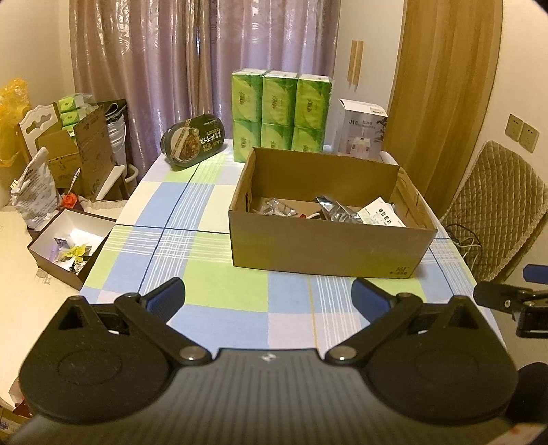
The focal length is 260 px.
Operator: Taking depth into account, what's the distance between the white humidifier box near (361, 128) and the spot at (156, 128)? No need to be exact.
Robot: ~142 cm
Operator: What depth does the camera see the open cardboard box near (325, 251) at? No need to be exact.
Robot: ~39 cm
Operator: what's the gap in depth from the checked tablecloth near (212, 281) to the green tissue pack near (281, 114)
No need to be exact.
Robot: ~21 cm
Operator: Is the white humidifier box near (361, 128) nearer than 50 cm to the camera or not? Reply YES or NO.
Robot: NO
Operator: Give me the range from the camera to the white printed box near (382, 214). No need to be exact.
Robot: ~49 cm
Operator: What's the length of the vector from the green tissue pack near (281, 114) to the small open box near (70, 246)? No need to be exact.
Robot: ~86 cm
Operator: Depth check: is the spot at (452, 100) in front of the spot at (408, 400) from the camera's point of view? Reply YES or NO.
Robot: NO
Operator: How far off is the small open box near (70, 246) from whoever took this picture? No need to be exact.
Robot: ~73 cm
